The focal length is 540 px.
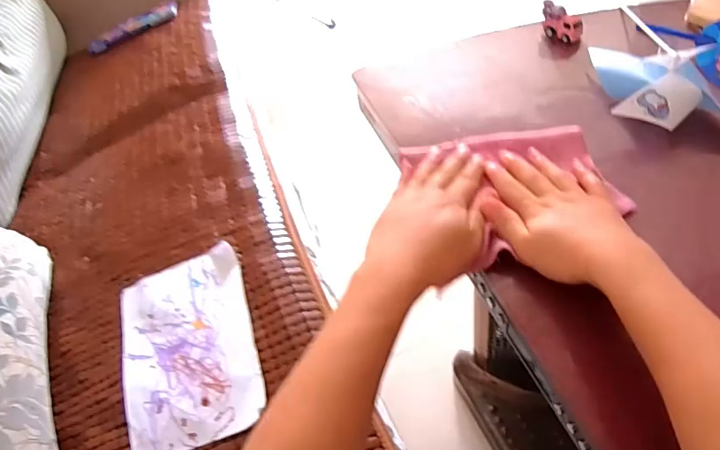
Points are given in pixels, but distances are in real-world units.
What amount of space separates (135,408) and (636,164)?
26.99 inches

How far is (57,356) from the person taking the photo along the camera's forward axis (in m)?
0.772

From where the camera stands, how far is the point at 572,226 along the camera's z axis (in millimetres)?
350

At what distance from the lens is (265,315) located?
74.4 centimetres

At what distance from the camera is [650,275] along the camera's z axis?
0.284 m

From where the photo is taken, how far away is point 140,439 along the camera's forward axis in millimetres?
649

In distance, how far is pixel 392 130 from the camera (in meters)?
0.533

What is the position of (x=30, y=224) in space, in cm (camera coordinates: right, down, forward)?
(-72.7, -2.8, 102.7)

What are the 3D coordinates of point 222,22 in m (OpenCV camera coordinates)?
(-0.586, -0.821, 2.057)

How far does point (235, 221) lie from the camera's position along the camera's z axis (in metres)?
0.875

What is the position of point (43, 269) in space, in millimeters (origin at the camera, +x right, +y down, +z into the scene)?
(-578, 56, 859)

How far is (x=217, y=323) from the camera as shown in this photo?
739mm

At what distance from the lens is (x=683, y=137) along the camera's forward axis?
46.6 cm

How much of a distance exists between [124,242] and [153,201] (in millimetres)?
97
